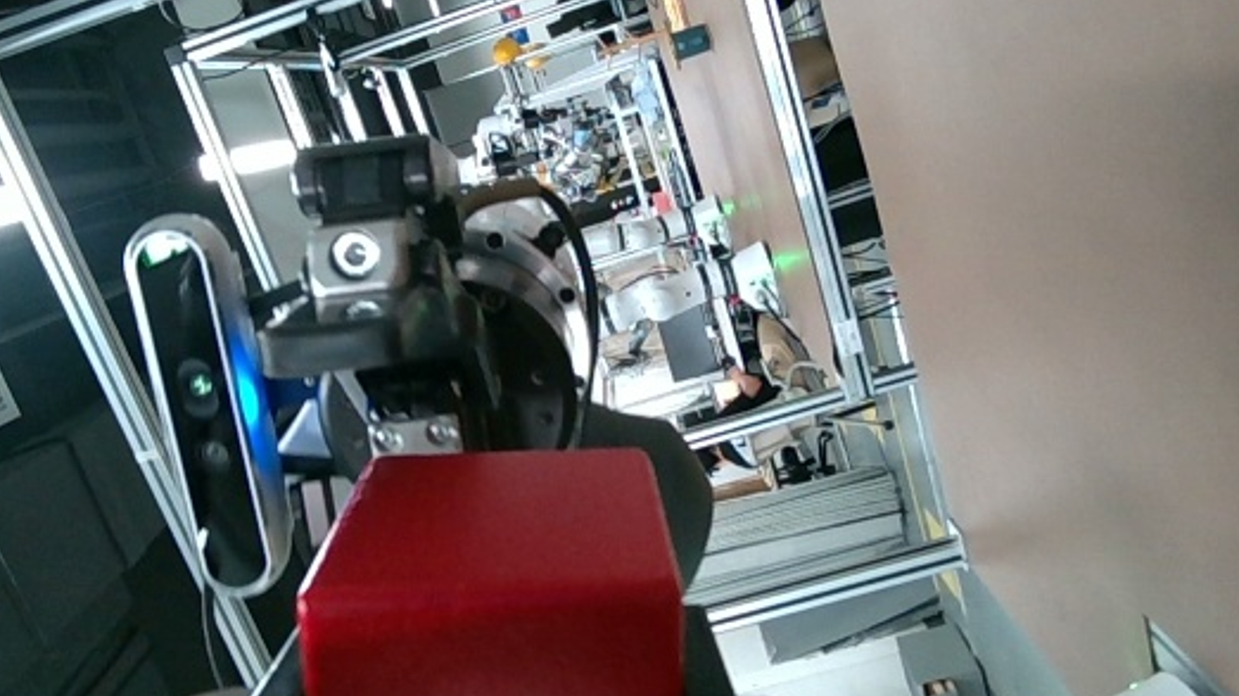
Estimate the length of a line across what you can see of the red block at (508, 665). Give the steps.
Real size ≈ 4.9 cm
Opposite edges: (305, 665), (680, 665)
Size in the image = 680 − 305 = 375 px
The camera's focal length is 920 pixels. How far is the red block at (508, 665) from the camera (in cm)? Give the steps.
Distance = focal length × real size / size in the image = 920 × 4.9 / 375 = 12.0 cm
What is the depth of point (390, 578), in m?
0.12
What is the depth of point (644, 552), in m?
0.13
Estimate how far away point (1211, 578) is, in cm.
69.4
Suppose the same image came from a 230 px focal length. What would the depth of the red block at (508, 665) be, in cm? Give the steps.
Distance = focal length × real size / size in the image = 230 × 4.9 / 375 = 3.0 cm
